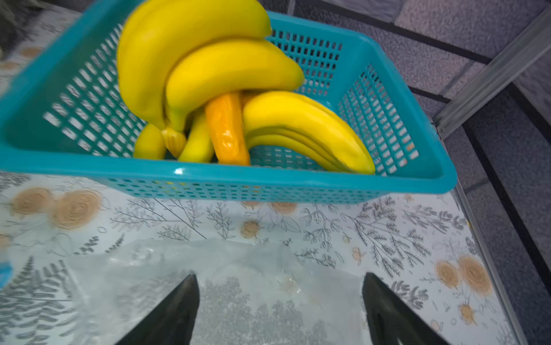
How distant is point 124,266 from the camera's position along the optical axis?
17.8 cm

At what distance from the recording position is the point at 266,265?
0.666 ft

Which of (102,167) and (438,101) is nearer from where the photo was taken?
(102,167)

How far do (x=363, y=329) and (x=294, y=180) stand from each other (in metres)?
0.17

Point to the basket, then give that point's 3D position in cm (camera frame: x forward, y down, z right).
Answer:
(268, 176), at (13.6, 0.1, -0.7)

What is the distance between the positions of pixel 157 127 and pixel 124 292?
5.90 inches

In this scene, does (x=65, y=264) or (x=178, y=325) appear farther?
(x=65, y=264)

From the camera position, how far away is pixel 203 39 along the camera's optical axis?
0.17 m

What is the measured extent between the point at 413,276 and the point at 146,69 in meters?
0.34

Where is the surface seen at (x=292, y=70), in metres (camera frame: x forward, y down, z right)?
(0.217, -0.108, 0.016)

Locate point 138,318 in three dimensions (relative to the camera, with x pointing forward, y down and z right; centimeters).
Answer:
(16.2, 11.3, -11.8)

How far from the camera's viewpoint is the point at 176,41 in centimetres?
15.6

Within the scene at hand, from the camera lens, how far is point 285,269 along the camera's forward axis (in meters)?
0.20

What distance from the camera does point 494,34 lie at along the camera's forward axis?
34.4 centimetres

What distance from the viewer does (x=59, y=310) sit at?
15.5 centimetres

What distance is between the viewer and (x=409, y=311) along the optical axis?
0.07 m

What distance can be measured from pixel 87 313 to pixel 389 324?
0.22 metres

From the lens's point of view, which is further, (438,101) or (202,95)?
(438,101)
